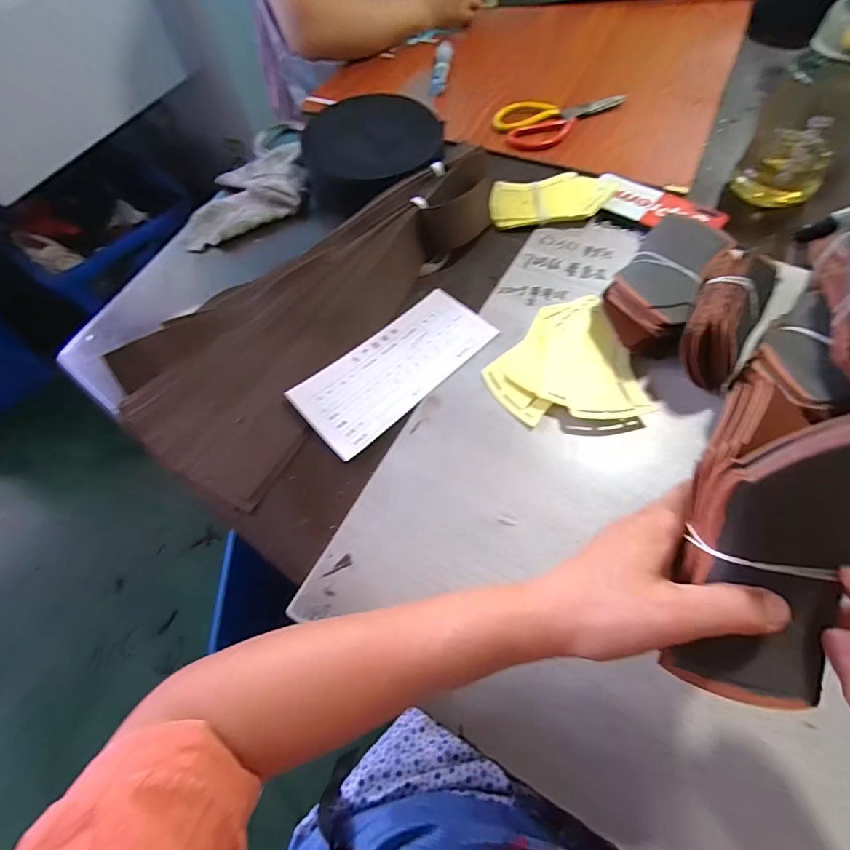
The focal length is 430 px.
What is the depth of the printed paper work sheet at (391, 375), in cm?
43.9
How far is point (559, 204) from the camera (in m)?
0.53
